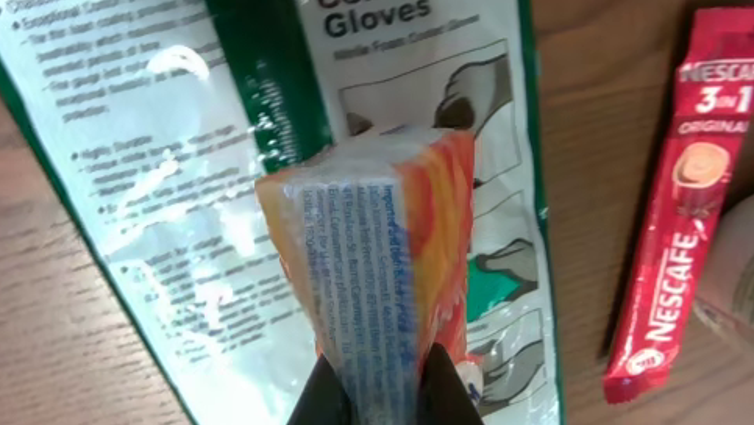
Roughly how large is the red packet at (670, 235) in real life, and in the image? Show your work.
Actual size ≈ 15.9 cm
Endpoints: (617, 403), (743, 8)
Size in pixels = √((743 - 617)² + (403 - 8)²) = 415 px
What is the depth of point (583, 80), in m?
0.157
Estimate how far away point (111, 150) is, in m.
0.133
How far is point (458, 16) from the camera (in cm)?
14.0
